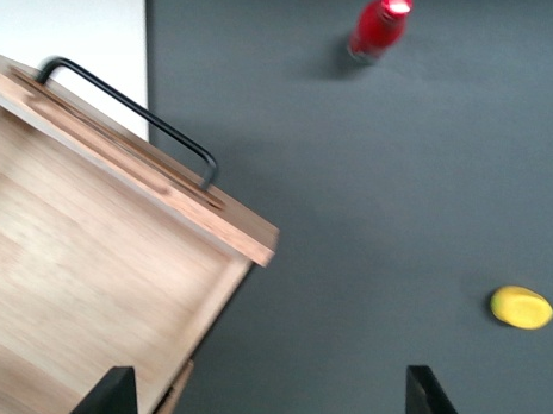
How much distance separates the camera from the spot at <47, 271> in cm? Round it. 46 cm.
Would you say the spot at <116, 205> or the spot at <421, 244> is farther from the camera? The spot at <421, 244>.
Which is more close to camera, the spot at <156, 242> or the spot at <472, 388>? The spot at <156, 242>.
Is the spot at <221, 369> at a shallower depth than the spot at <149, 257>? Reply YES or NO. NO.
